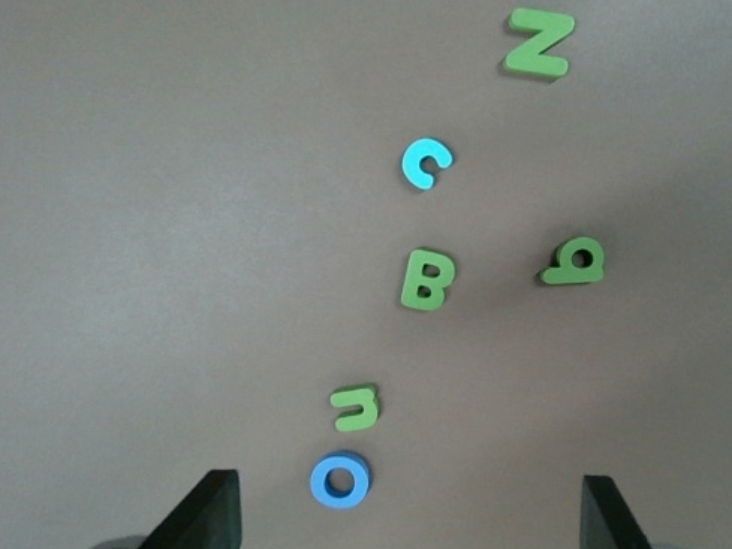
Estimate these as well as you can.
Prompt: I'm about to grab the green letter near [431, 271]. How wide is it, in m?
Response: 0.023 m

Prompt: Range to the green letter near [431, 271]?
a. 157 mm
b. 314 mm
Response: b

